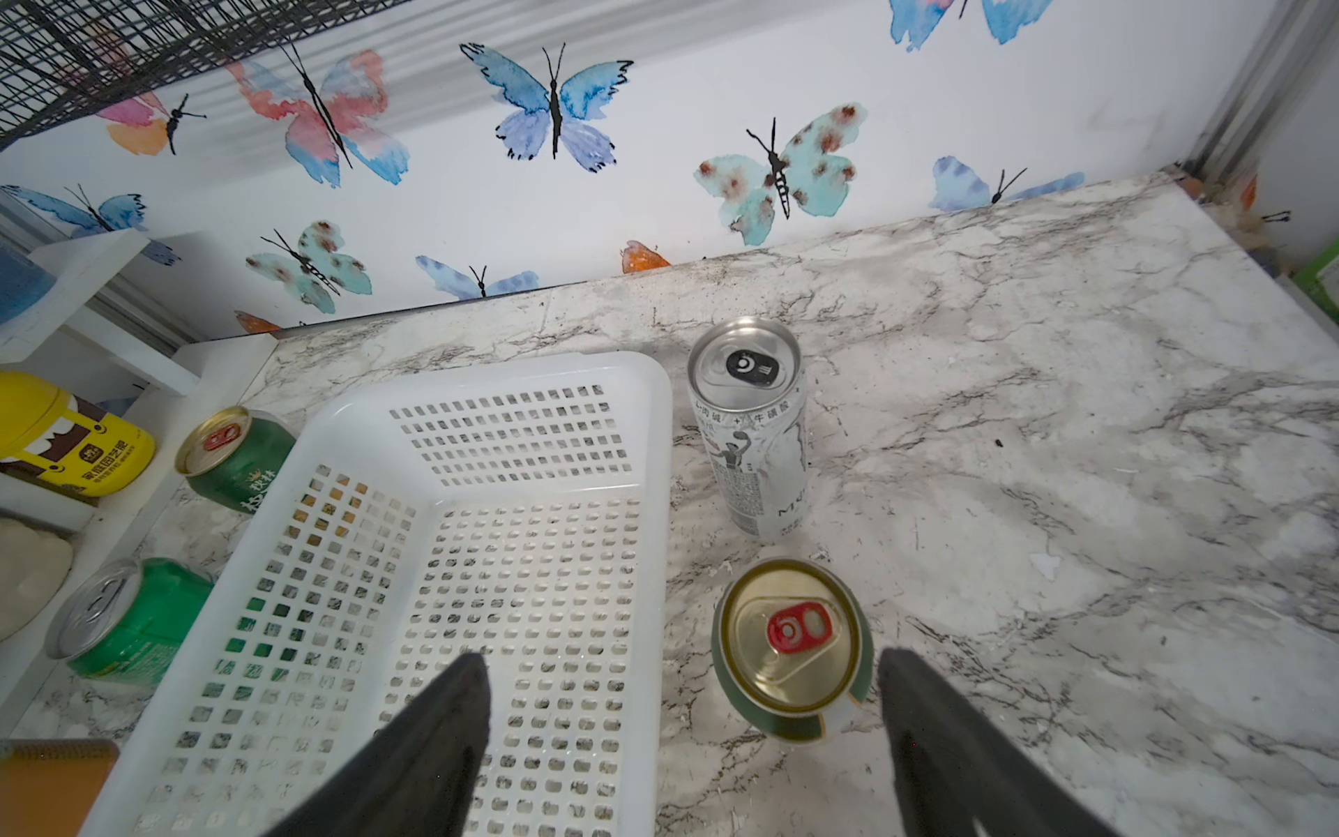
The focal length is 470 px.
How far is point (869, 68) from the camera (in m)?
0.376
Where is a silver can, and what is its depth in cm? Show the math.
Location: (746, 379)
Edges: (702, 434), (803, 423)
Size in the image = √((803 − 702)² + (434 − 423)²) = 102 px
Actual size ≈ 4.8 cm
Depth = focal length × actual size / size in the image = 470 × 4.8 / 102 = 22.1 cm
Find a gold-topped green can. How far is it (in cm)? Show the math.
Location: (792, 643)
Edges: (722, 687), (862, 612)
Size in the image = √((862 − 722)² + (687 − 612)²) = 159 px
Actual size ≈ 6.0 cm
Depth = focal length × actual size / size in the image = 470 × 6.0 / 159 = 17.7 cm
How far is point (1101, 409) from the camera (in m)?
0.314
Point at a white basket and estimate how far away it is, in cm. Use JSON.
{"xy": [462, 521], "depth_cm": 37.5}
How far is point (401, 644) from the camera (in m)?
0.331
